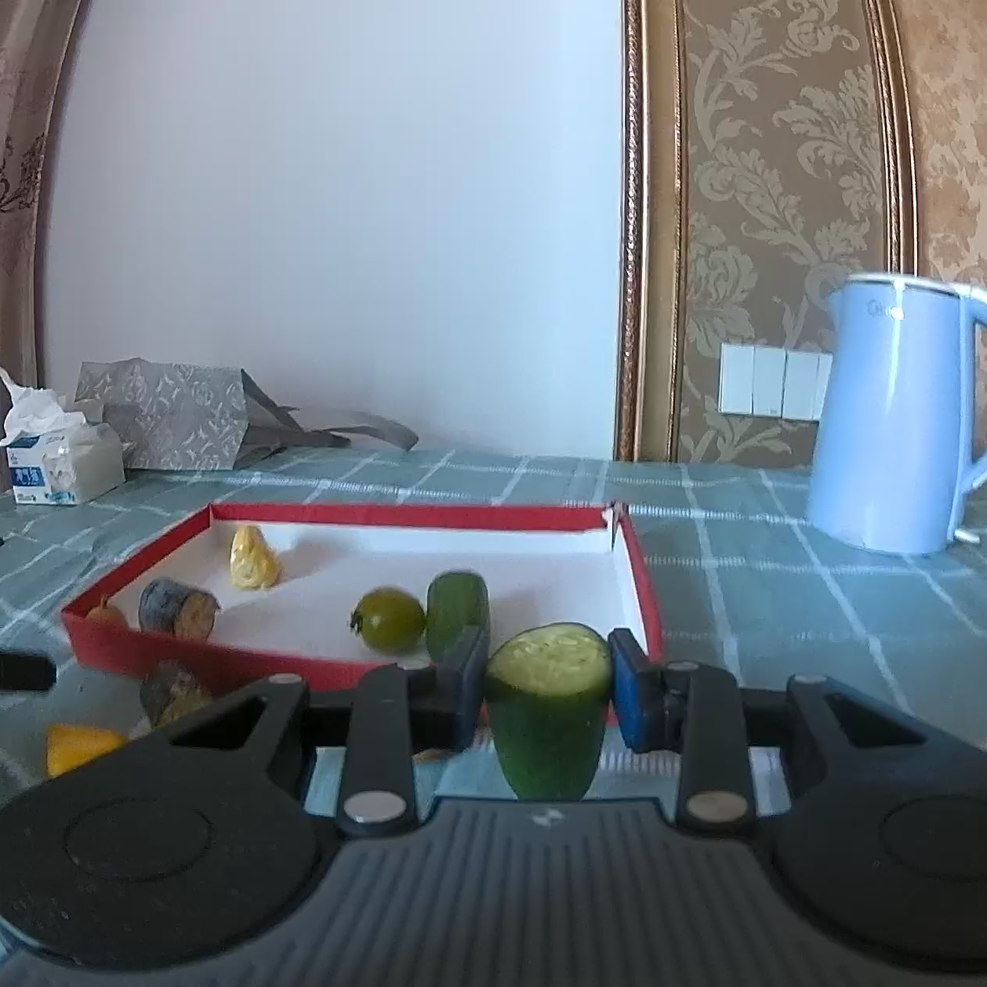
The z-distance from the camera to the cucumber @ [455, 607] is 28 centimeters.
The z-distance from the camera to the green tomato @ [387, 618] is 28 centimeters.
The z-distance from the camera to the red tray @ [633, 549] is 35 centimeters.
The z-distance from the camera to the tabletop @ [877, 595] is 36 centimeters.
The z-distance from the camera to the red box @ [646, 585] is 30 centimeters.
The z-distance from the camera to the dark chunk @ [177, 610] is 26 centimeters.
